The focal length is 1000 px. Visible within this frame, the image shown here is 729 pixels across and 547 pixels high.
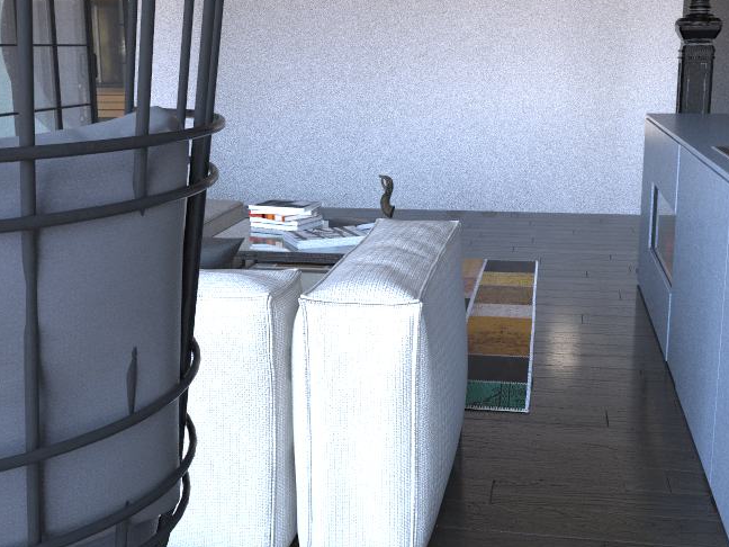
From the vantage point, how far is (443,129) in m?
7.16

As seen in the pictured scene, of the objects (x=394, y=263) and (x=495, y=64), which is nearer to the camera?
(x=394, y=263)

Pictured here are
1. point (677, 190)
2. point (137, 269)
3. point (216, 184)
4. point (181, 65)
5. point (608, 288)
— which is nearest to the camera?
point (137, 269)

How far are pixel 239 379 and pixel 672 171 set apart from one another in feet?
7.17

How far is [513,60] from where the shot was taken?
6.96 metres

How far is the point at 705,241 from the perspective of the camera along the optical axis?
2869mm

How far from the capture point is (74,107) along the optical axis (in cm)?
629

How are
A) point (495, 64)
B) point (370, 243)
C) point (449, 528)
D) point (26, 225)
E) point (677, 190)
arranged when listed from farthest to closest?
point (495, 64) > point (677, 190) > point (370, 243) > point (449, 528) > point (26, 225)

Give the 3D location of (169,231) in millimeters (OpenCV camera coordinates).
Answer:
(-188, -41, 959)

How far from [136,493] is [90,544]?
7cm

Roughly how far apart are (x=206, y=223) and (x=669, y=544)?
3.06 m

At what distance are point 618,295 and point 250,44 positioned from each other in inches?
146

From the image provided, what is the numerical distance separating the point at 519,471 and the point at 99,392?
2.04m

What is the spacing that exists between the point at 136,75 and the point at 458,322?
5500mm

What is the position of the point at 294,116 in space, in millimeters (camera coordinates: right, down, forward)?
(-518, -1156, 7336)

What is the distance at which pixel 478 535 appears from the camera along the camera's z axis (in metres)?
2.44

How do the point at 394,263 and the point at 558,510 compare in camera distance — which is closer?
the point at 394,263

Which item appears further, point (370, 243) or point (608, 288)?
point (608, 288)

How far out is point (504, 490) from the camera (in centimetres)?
268

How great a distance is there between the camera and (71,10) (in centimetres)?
620

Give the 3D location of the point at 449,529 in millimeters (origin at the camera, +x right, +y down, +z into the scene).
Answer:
(209, 632, 2467)

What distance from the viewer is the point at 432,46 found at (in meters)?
7.04

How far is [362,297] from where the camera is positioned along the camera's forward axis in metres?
2.10
